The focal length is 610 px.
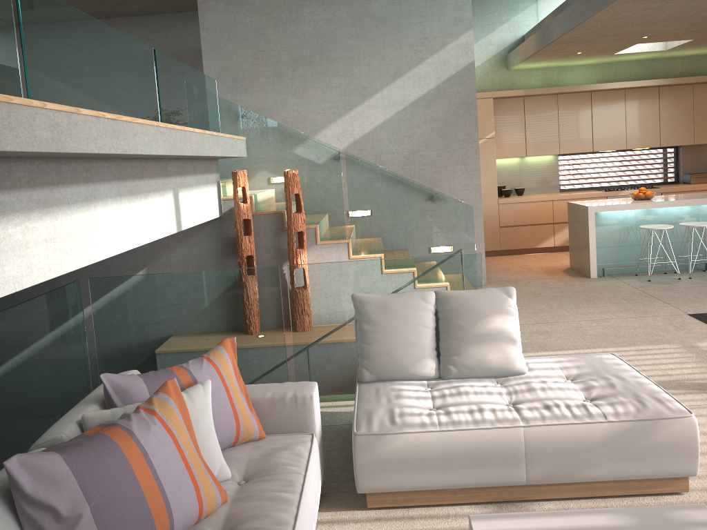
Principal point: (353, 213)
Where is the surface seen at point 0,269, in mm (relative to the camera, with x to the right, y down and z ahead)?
(-1451, 229, 2507)

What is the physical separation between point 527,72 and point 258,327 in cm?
742

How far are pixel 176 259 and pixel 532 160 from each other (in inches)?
247

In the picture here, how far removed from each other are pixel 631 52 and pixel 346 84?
178 inches

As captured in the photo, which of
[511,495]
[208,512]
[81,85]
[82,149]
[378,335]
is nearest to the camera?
[208,512]

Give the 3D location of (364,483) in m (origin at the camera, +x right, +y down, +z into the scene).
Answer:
(0.05, 1.26, 2.84)

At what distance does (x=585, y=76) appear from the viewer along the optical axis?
995 cm

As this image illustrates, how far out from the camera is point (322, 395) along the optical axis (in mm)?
4244

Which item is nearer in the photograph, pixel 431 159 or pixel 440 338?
pixel 440 338

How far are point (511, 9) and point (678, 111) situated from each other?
10.1 ft

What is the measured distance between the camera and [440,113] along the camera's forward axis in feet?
24.4

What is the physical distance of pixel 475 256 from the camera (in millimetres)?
4124

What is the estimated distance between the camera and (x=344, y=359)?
4.22 metres

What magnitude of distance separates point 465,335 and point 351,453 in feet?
3.07

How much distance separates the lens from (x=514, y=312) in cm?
348

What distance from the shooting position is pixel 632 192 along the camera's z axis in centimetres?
946

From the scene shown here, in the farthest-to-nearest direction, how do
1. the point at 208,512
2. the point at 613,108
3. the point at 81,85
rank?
the point at 613,108, the point at 81,85, the point at 208,512

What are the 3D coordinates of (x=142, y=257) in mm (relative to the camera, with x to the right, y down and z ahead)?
(-2171, 452, 6280)

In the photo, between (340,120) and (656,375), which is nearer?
(656,375)

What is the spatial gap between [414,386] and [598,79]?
26.7 ft

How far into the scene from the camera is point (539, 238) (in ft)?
31.4

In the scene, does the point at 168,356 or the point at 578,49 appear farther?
the point at 578,49

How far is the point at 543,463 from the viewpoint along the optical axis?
2797mm
